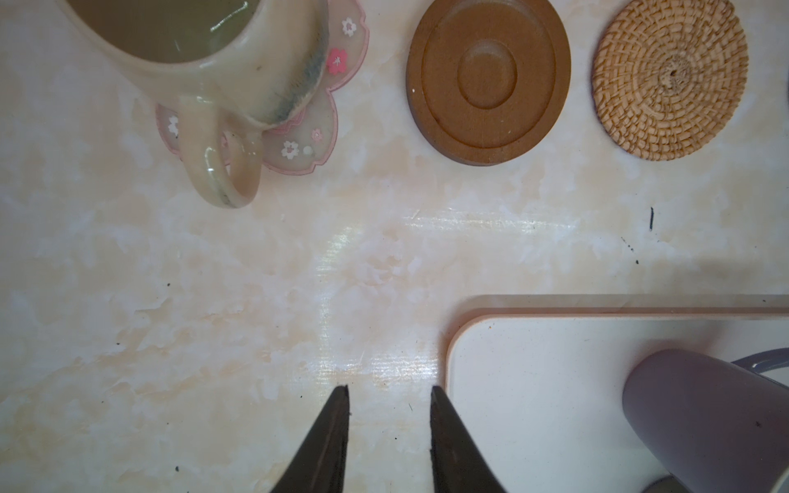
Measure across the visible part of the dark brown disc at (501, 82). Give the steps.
True size ≈ 10.9 cm
Endpoints: (406, 82), (569, 82)
Apparent size = 569 - 406 = 163 px
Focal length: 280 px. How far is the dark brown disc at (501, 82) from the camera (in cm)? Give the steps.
Depth = focal length × true size / apparent size = 280 × 10.9 / 163 = 18.7 cm
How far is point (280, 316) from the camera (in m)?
0.21
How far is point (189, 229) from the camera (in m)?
0.20
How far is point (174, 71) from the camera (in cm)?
10.2
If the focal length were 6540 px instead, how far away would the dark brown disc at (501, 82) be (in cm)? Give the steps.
Depth = focal length × true size / apparent size = 6540 × 10.9 / 163 = 437.3 cm
